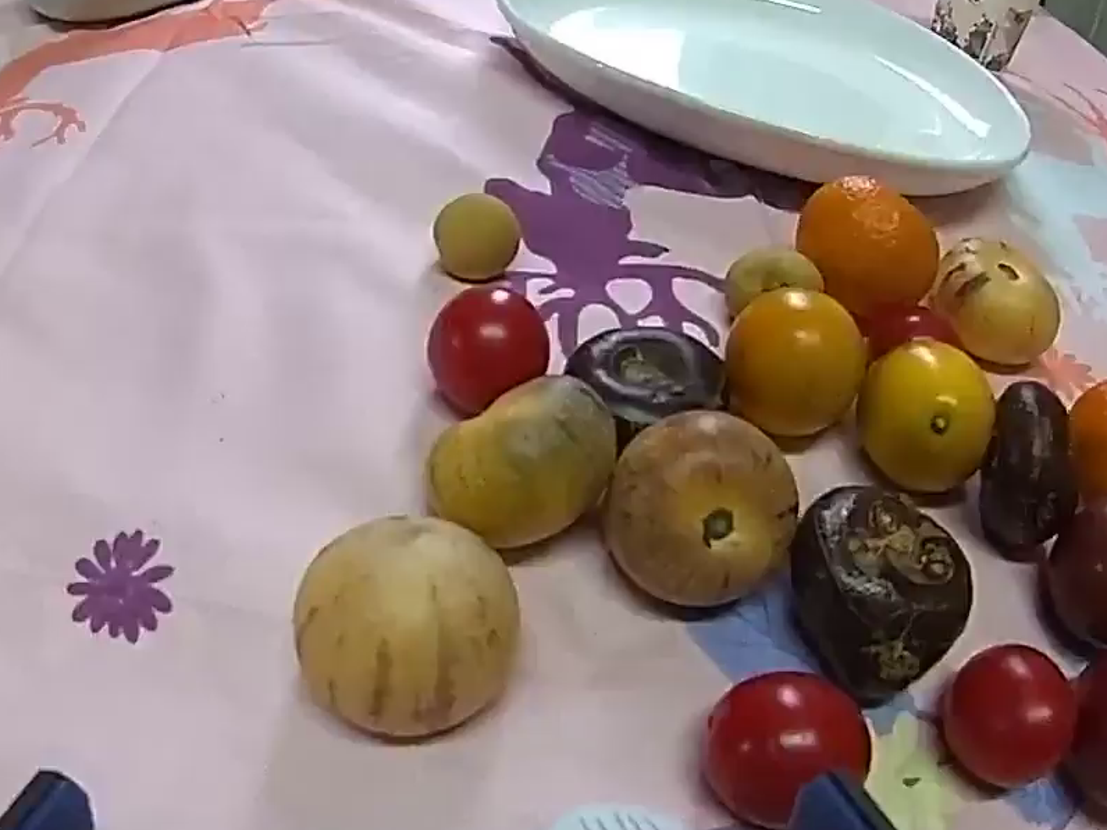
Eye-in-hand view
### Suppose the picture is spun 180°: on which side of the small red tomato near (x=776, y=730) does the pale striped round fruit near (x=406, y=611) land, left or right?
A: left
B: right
B

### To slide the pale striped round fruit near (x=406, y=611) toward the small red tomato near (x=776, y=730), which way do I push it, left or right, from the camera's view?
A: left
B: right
B

